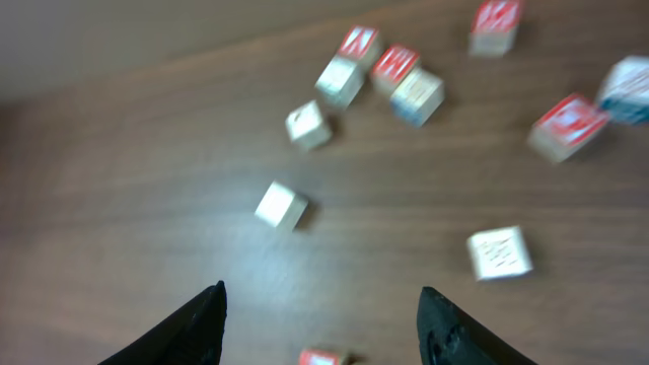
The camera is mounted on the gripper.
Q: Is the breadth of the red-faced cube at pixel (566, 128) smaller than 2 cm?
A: No.
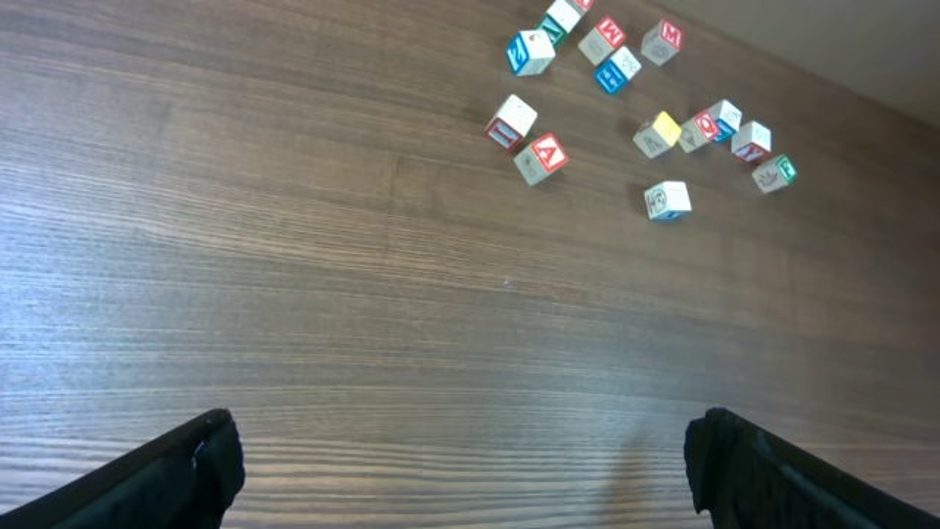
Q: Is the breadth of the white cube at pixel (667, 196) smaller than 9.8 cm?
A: Yes.
